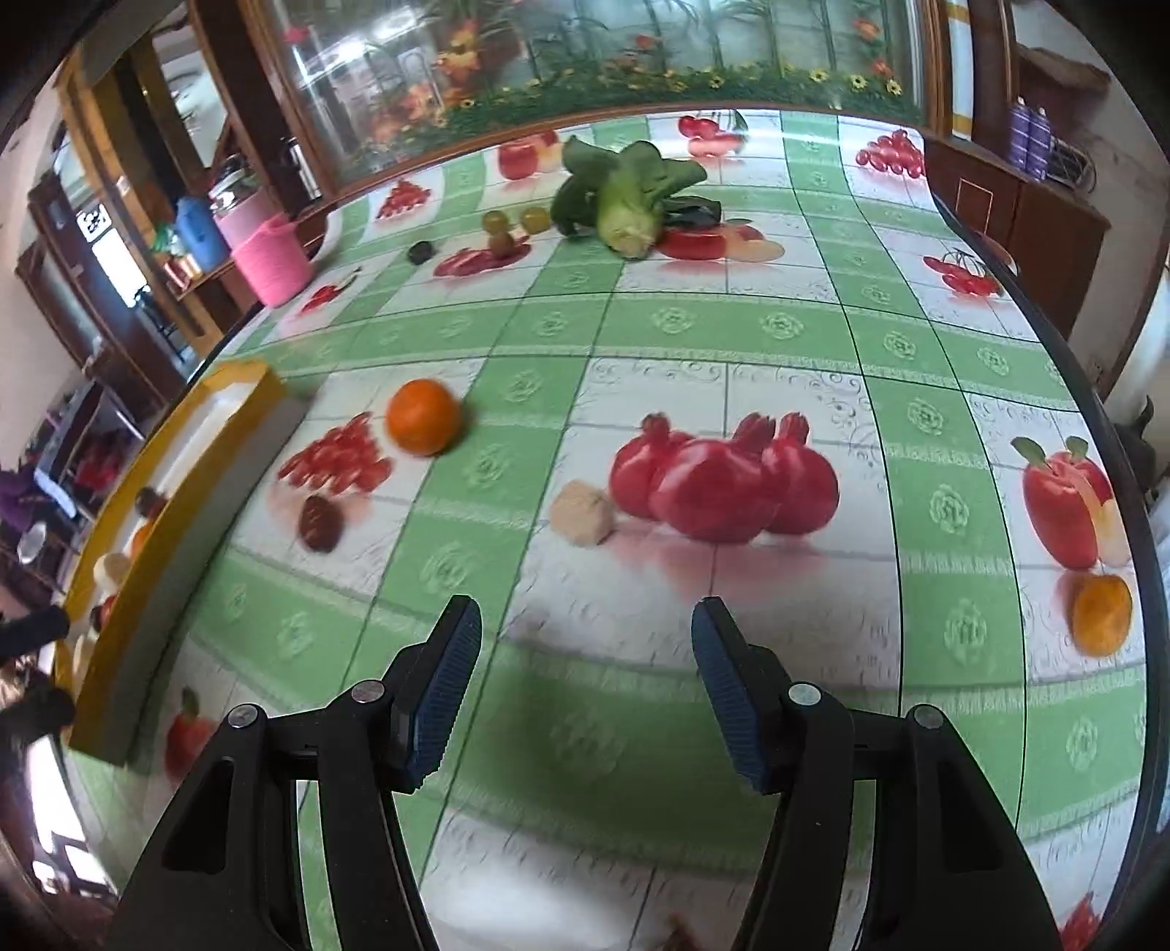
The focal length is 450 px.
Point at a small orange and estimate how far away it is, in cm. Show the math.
Location: (424, 418)
Edge pixels: (397, 443), (449, 391)
Apparent size = √((449 - 397)² + (443 - 391)²) = 74 px
True size ≈ 3.2 cm
Distance from the camera = focal length × true size / apparent size = 450 × 3.2 / 74 = 19.5 cm
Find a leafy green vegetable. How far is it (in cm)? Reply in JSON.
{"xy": [615, 193], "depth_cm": 25.8}
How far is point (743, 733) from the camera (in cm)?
7.1
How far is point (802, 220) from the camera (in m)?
0.28
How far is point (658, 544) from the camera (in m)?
0.15
